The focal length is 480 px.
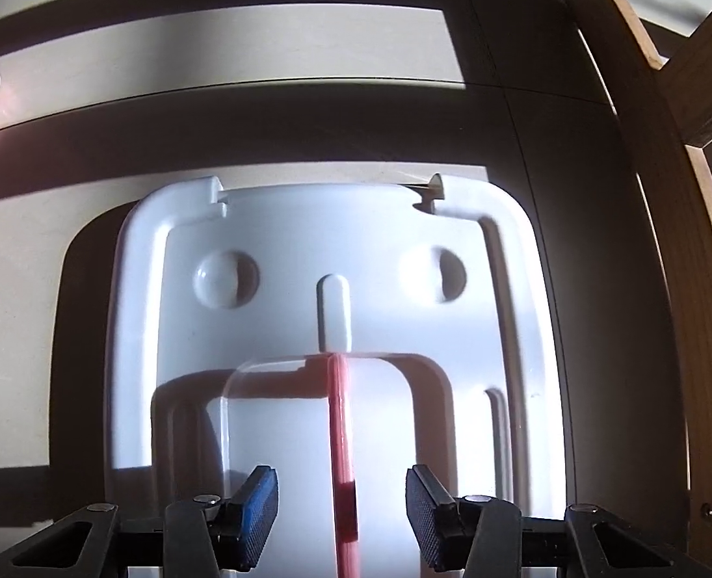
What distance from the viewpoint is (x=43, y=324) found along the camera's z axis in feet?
0.669

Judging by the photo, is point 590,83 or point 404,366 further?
point 590,83

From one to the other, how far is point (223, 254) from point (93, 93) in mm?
153

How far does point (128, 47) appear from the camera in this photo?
261mm

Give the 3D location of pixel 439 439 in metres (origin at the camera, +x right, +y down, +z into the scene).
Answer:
(0.035, 0.062, 0.192)

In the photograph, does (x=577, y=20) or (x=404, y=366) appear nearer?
(x=404, y=366)

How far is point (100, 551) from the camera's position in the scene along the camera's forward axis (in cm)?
6.3

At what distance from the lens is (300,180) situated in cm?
23.8

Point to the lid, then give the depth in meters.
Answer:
(300, 246), 0.209 meters

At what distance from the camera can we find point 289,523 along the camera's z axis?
0.176 metres

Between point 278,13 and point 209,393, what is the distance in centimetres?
24.0

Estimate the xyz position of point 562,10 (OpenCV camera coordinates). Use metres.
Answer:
(0.160, -0.226, 0.314)

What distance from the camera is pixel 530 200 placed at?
0.251 metres

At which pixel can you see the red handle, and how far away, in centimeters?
(341, 461), 15.0 centimeters

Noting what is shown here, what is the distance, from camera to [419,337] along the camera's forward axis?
7.95 inches

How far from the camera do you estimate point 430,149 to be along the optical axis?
253mm

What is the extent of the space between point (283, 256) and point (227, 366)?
5.2 centimetres

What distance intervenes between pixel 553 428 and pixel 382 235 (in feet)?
0.371

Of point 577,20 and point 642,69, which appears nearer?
point 642,69
